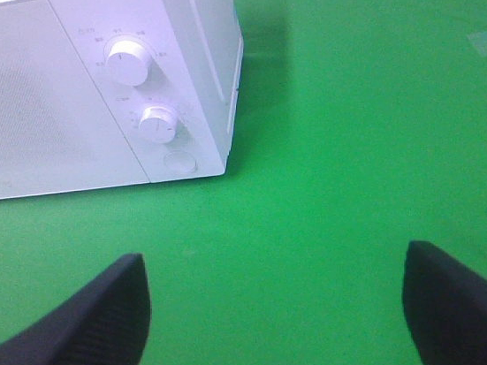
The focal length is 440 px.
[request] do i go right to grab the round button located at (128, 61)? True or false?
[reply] false
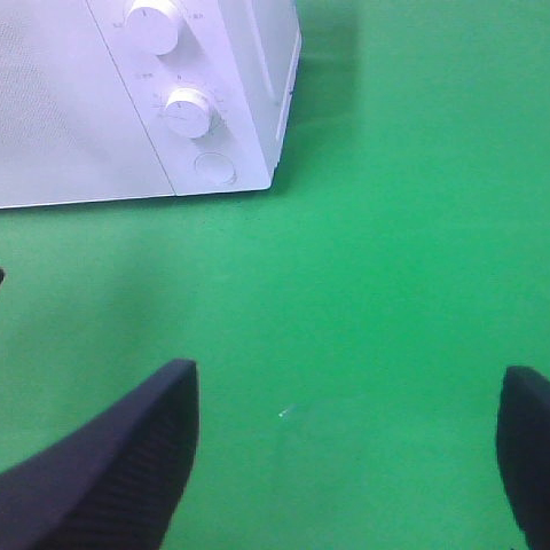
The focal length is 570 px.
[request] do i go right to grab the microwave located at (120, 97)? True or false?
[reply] false
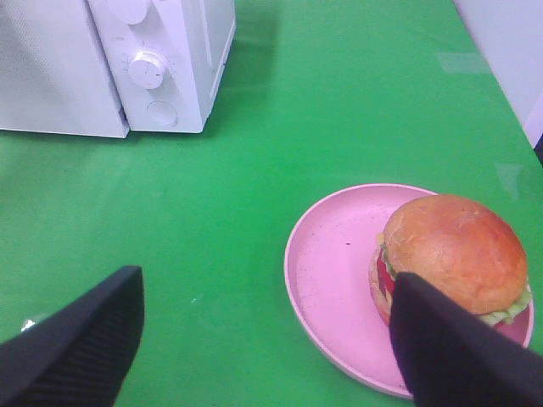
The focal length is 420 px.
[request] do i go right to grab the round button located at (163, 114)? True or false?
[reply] false
